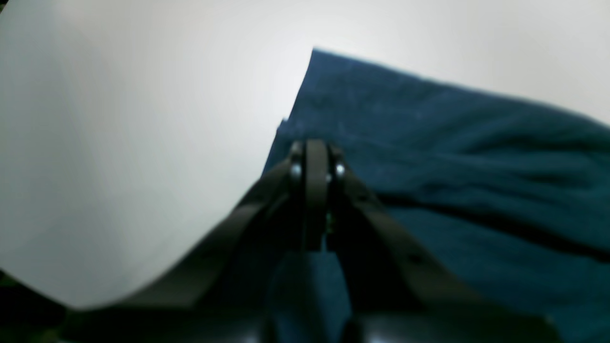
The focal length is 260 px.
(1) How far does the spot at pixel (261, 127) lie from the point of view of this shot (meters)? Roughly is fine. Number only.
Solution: 0.18
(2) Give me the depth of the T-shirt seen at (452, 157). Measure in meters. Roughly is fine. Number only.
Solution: 0.18
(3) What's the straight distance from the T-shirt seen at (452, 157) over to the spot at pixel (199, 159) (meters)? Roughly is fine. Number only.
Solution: 0.17
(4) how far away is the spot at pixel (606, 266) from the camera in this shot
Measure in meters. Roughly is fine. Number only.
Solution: 0.17
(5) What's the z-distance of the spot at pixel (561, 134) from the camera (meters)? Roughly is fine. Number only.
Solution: 0.18
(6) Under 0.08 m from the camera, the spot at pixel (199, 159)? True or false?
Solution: False.
